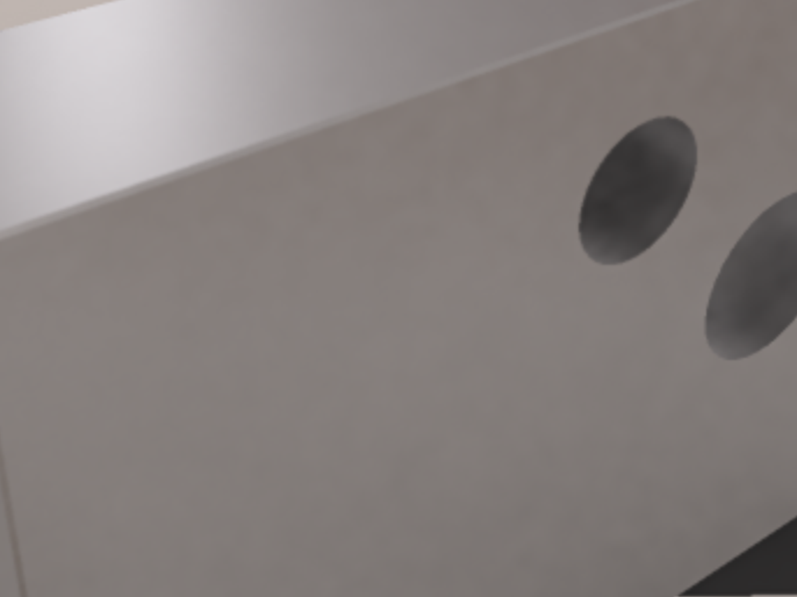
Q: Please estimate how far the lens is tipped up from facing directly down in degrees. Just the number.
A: 53
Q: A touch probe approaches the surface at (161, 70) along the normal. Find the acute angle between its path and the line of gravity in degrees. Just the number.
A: 0
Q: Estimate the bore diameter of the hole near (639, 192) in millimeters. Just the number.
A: 20
